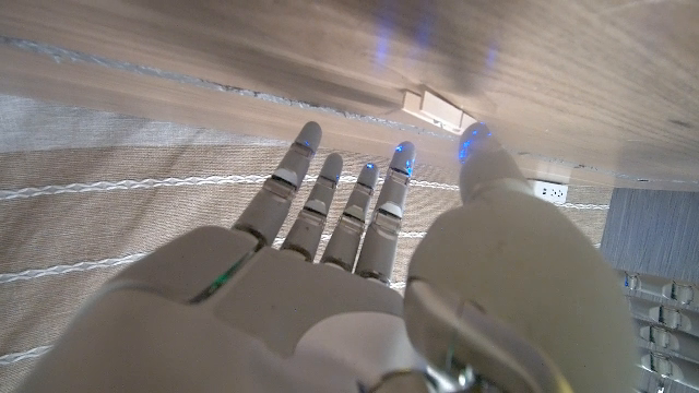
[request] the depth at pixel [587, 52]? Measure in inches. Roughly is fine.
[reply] 3 in
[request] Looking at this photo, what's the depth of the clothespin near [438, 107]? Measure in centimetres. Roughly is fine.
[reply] 14 cm
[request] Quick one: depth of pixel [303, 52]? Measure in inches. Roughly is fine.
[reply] 4 in
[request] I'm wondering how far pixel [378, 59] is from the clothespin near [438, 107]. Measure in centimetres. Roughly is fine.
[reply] 5 cm
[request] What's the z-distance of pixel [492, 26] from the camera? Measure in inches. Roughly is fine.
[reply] 3 in
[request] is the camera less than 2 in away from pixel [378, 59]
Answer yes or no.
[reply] No
